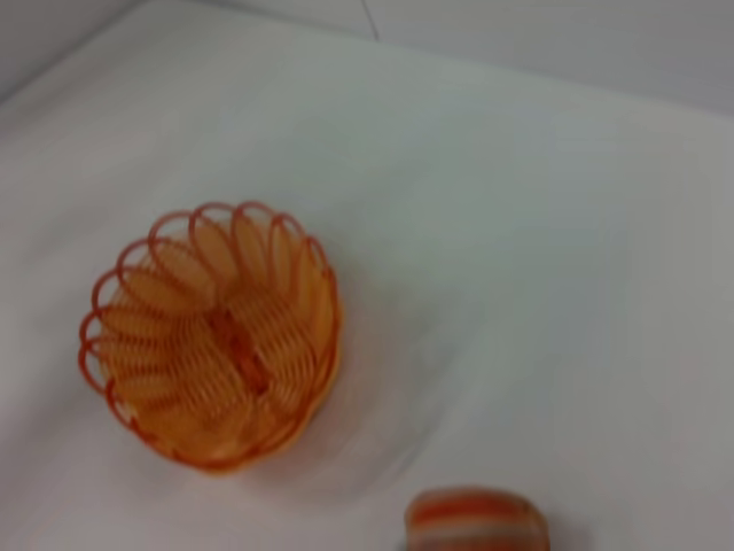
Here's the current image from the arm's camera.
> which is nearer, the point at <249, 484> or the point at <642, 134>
the point at <249, 484>
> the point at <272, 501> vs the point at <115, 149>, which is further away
the point at <115, 149>
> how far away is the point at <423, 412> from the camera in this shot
333 millimetres
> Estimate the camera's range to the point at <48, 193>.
602 millimetres
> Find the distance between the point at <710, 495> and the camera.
267 millimetres
